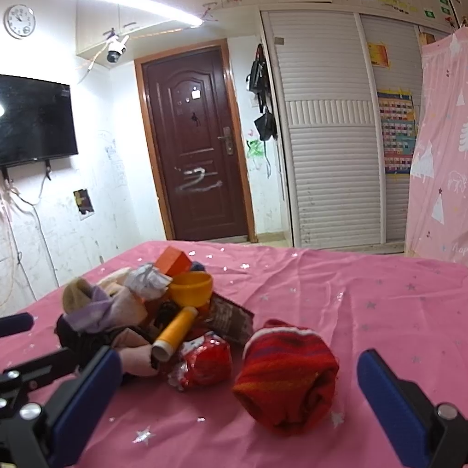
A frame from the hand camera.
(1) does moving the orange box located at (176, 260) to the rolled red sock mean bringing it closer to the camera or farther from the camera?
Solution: Closer
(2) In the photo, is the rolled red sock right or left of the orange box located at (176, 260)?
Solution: Right
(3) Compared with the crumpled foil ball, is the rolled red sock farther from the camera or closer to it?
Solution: Closer
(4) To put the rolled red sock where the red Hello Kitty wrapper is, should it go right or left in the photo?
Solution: Left
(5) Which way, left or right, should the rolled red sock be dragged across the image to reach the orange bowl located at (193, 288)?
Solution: Left
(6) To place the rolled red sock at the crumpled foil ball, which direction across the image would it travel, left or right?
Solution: Left
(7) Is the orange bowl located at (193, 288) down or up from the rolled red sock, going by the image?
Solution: Up
